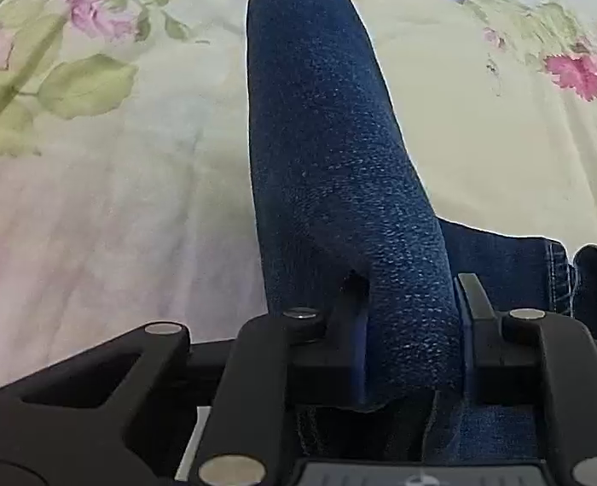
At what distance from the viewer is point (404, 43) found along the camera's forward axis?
48.0 centimetres

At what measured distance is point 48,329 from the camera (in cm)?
25.8

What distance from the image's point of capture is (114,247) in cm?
28.9

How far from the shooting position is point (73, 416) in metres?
0.076

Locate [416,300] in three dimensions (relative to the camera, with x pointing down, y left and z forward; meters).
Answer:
(0.011, -0.023, 0.123)

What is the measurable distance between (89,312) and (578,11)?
2.155 ft

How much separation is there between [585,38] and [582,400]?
669 millimetres

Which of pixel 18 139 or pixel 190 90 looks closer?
pixel 18 139

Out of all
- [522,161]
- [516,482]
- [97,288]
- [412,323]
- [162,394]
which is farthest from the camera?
[522,161]

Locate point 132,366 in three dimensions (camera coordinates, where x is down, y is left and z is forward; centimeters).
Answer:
(1.9, 2.5, 9.1)

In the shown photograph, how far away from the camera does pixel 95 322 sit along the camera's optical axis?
0.878 feet

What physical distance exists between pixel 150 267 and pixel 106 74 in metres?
0.120

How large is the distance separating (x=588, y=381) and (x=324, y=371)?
0.039m

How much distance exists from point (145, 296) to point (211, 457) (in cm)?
22.1

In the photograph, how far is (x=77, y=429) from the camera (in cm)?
7.3

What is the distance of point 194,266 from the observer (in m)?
0.302

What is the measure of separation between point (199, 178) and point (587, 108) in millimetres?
395

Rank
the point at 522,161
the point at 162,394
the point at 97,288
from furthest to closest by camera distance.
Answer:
the point at 522,161, the point at 97,288, the point at 162,394

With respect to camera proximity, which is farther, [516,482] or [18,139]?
[18,139]

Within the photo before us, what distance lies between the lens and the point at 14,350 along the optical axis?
24.6 centimetres

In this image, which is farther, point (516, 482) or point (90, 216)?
point (90, 216)

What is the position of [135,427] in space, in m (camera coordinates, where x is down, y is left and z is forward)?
(0.024, 0.021, 0.078)

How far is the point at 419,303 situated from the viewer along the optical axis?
122mm
